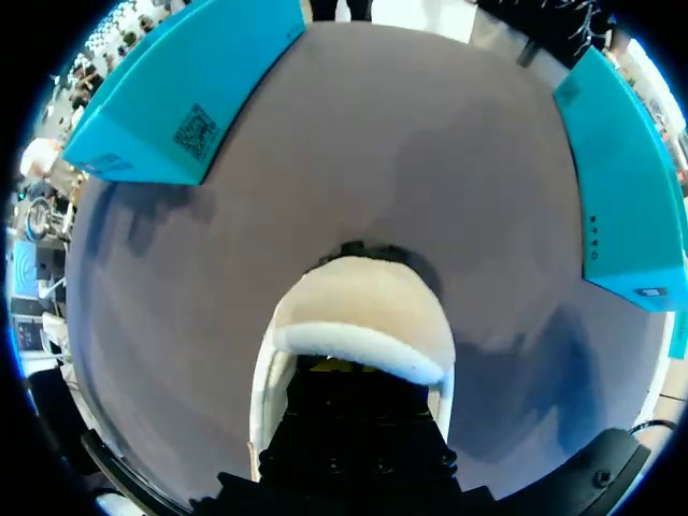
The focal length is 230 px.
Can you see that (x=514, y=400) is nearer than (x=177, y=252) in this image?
Yes

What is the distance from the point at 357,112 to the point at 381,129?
0.102 ft

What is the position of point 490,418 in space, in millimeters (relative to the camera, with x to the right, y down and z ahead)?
(121, 142, 145)

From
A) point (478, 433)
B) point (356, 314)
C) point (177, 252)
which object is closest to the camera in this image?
point (356, 314)

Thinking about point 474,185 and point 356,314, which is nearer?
point 356,314

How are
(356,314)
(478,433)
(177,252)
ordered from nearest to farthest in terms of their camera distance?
(356,314)
(478,433)
(177,252)

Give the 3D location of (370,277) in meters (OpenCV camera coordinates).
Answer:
(0.003, 0.004, 0.064)

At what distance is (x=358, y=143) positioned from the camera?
173mm

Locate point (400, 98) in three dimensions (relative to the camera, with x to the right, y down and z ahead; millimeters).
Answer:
(41, -164, 177)

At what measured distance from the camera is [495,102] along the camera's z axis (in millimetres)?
175

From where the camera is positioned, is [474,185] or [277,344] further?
[474,185]

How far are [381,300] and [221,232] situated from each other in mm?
173

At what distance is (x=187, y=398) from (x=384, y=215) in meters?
0.268

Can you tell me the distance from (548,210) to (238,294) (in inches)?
11.67

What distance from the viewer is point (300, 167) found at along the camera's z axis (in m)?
0.173

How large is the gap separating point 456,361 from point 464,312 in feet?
0.130

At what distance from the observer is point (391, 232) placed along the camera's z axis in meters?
0.164

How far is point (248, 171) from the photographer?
17.5 centimetres

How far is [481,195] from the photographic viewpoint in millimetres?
165

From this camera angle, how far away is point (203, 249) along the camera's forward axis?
6.66 inches

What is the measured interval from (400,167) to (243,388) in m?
0.229

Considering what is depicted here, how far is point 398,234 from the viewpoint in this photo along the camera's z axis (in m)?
0.164

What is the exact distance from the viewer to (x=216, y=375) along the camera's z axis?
0.518ft
